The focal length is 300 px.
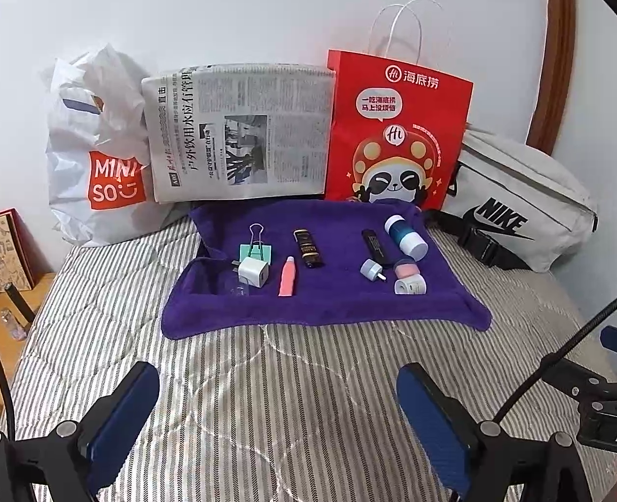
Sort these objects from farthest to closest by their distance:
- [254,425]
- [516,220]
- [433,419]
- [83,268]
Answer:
1. [516,220]
2. [83,268]
3. [254,425]
4. [433,419]

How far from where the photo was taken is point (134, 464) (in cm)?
17.9

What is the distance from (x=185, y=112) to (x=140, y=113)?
0.068 m

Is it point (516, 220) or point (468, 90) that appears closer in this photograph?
point (468, 90)

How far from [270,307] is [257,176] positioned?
212mm

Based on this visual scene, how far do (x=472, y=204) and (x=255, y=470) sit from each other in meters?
0.523

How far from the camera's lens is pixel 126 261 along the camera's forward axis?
1.265ft

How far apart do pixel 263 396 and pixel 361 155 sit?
0.368 metres

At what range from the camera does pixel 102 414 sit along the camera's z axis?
62mm

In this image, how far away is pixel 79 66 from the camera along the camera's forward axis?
21.9 cm

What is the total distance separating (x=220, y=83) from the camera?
1.170 ft

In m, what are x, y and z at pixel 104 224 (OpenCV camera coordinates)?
(-0.301, -0.047, 0.372)

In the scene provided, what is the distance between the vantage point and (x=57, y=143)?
11.16 inches

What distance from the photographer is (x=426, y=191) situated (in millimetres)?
504

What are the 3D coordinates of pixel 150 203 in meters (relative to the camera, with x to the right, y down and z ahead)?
(-0.226, -0.073, 0.388)

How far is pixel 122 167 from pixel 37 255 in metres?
0.514

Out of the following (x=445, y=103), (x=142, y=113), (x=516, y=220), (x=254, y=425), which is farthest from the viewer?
(x=516, y=220)

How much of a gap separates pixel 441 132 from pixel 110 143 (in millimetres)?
481

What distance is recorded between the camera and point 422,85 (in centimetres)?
38.9

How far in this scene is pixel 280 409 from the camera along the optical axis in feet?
0.816

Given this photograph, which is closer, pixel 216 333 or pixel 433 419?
pixel 433 419

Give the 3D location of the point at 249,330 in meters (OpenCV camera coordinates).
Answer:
(-0.064, 0.086, 0.316)

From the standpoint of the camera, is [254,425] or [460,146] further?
[460,146]
